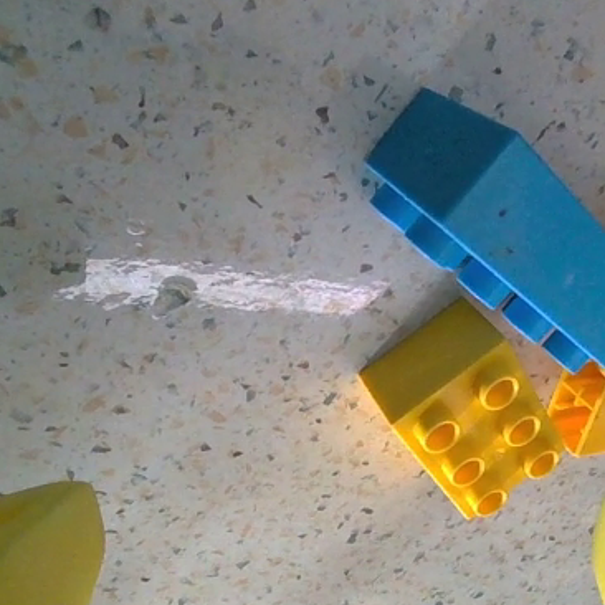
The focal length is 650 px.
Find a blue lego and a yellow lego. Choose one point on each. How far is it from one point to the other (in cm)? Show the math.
Blue lego: at (466, 187), depth ≈ 10.2 cm
Yellow lego: at (453, 392), depth ≈ 14.1 cm
Offset across the image ≈ 3.9 cm
Depth offset = 14.1 − 10.2 = 3.9 cm
Distance = √(offset across the image² + depth offset²) = √(3.9² + 3.9²) = 5.5 cm
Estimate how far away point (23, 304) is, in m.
0.118
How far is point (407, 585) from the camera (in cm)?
20.7
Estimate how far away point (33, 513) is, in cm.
7.9
